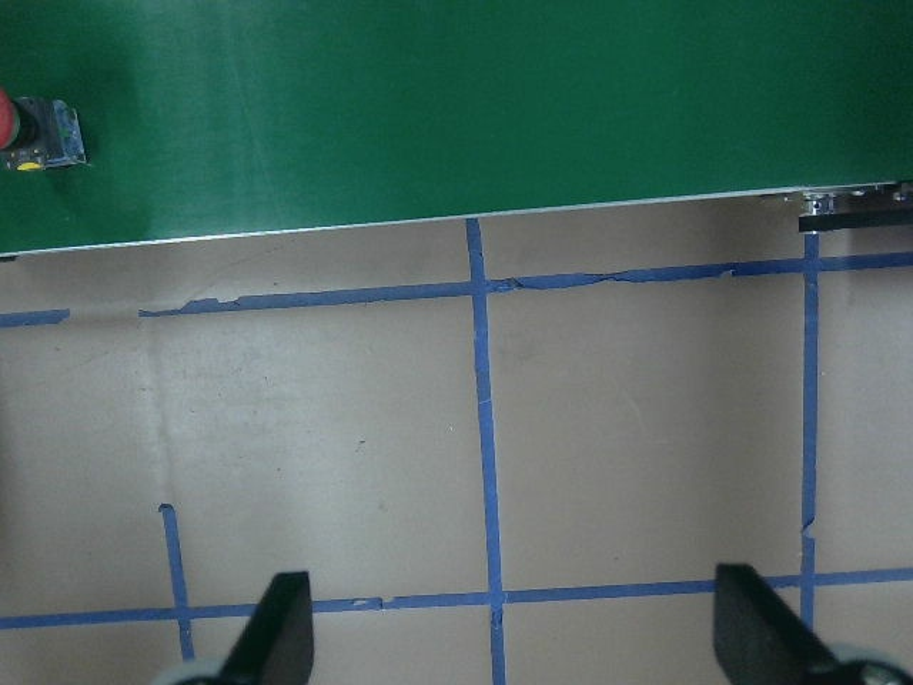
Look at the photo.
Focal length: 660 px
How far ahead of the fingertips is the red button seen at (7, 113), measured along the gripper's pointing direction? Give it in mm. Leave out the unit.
210
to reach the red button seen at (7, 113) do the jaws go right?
no
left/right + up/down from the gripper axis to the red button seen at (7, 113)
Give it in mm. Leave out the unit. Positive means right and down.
[-254, -158]
